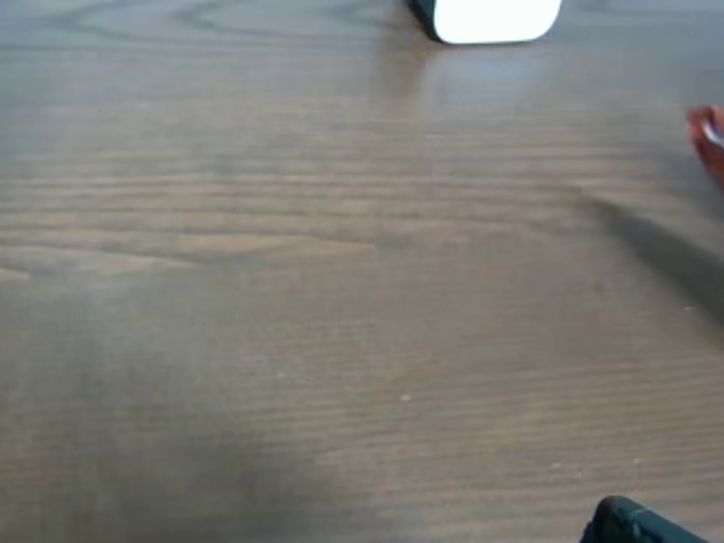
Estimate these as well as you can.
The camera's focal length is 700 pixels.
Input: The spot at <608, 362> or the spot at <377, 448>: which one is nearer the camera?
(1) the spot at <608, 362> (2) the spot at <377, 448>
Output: (2)
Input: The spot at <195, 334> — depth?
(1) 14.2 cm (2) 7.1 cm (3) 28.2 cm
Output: (3)
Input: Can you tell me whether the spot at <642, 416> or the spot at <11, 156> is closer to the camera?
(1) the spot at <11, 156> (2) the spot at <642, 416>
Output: (2)
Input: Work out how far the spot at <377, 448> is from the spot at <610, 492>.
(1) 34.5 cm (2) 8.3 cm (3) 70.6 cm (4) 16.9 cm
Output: (2)
